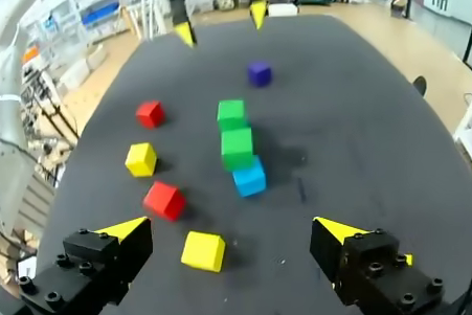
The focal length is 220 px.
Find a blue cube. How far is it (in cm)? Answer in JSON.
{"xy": [249, 179], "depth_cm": 22.1}
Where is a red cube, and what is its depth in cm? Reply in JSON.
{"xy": [163, 200], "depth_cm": 21.6}
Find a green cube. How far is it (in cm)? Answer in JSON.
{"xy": [238, 156], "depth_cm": 21.4}
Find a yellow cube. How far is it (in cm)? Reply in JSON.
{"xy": [203, 249], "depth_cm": 17.8}
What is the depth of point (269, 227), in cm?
21.4
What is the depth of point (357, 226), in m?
0.197
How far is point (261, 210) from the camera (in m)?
0.228
